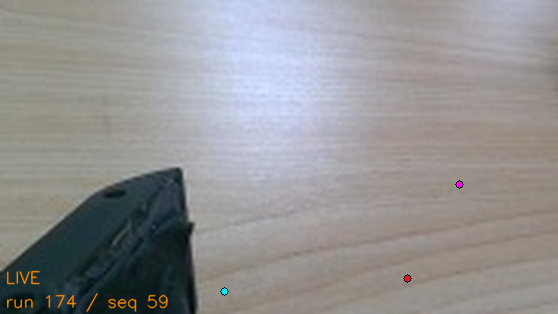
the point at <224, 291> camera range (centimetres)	15.0
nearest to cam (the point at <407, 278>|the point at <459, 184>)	point at <407, 278>
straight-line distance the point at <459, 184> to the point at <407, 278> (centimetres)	4.4
